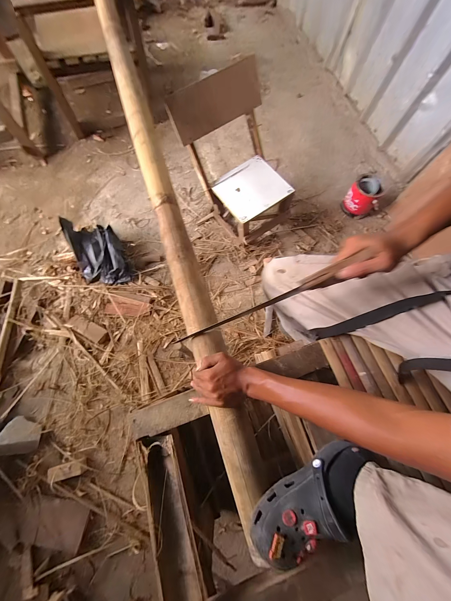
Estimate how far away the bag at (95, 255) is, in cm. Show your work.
Edges: (59, 216), (131, 280)
True size ≈ 45.9 cm
Size in pixels = √((131 − 59)² + (280 − 216)²) = 96 px
Focal length ≈ 230 px
Depth = focal length × true size ÷ size in pixels = 230 × 45.9 ÷ 96 = 110.0 cm
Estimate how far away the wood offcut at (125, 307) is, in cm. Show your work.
Edges: (107, 303), (149, 313)
True size ≈ 19.3 cm
Size in pixels = √((149 − 107)² + (313 − 303)²) = 43 px
Depth = focal length × true size ÷ size in pixels = 230 × 19.3 ÷ 43 = 103.2 cm
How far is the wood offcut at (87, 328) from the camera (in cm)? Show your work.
Edges: (70, 319), (104, 339)
True size ≈ 17.4 cm
Size in pixels = √((104 − 70)² + (339 − 319)²) = 39 px
Depth = focal length × true size ÷ size in pixels = 230 × 17.4 ÷ 39 = 102.6 cm
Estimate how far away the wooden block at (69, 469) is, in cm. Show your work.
Edges: (46, 477), (86, 464)
True size ≈ 15.0 cm
Size in pixels = √((86 − 46)² + (477 − 464)²) = 42 px
Depth = focal length × true size ÷ size in pixels = 230 × 15.0 ÷ 42 = 82.1 cm
